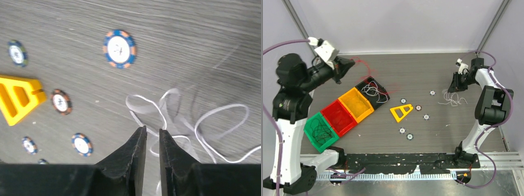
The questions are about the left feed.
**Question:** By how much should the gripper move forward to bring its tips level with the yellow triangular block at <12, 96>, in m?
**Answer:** 0.139 meters.

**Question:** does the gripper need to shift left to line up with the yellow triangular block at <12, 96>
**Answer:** Yes.

